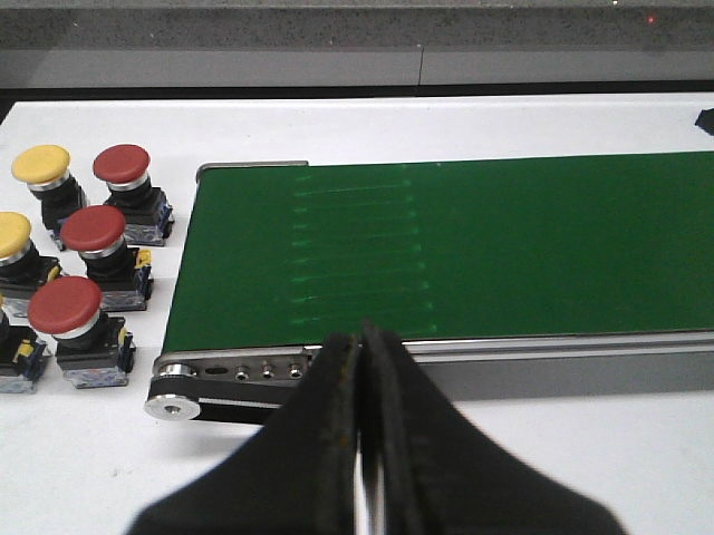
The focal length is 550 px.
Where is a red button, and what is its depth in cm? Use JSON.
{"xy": [65, 303], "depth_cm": 30.6}
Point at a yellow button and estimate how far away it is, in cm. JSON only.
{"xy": [40, 164], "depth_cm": 38.2}
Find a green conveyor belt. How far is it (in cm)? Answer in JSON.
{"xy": [581, 244], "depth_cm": 34.1}
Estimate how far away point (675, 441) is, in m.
0.328
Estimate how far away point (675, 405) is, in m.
0.344
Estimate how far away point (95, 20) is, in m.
0.506
